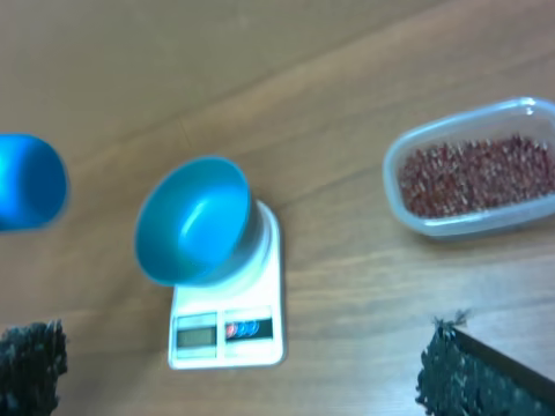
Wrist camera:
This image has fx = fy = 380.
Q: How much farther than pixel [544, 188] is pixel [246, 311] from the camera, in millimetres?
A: 92 mm
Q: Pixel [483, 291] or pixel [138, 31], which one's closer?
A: Pixel [483, 291]
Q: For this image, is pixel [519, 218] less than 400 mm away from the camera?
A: Yes
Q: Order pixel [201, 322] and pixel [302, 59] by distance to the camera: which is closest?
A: Pixel [201, 322]
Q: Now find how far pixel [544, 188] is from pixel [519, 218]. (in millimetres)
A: 45 mm
